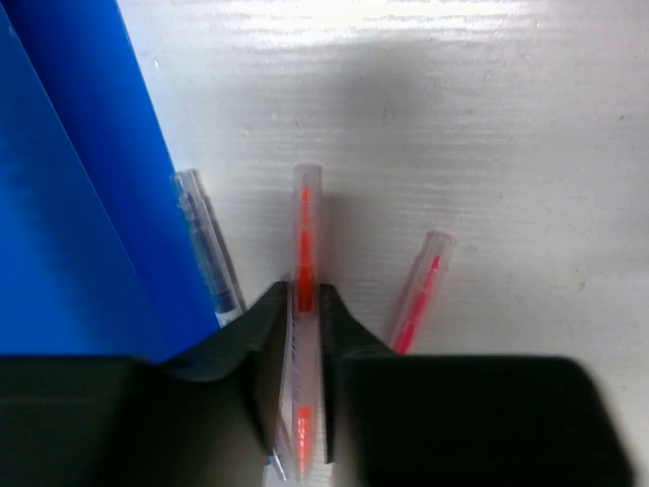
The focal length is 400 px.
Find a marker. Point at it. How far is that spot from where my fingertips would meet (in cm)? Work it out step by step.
Where the fingertips would meet: at (302, 292), depth ≈ 14.9 cm
Marker: at (433, 259), depth ≈ 13.9 cm
Forward = object depth − fingertip depth = 13.9 − 14.9 = -1.0 cm
Right of the fingertips ≈ 4.6 cm
Down from the fingertips ≈ -1.3 cm
Distance = √(forward² + right² + down²) = √((-1.0)² + 4.6² + (-1.3)²) = 4.9 cm
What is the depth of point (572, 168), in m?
0.12
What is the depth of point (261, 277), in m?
0.15
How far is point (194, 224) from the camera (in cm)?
13.9
